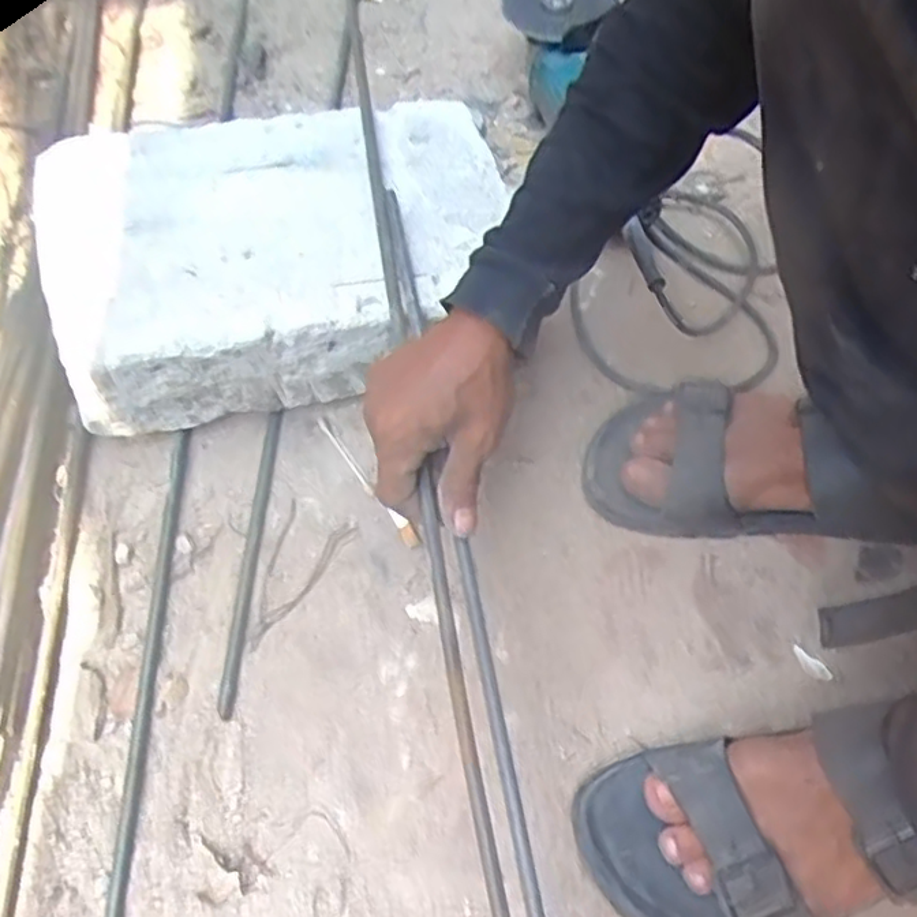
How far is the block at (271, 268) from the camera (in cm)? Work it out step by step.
Edges: (38, 269), (510, 200)
Actual size ≈ 35.5 cm
Size in pixels = √((510 - 38)² + (269 - 200)²) = 477 px
Focal length ≈ 790 px
Depth = focal length × actual size / size in pixels = 790 × 35.5 / 477 = 58.8 cm
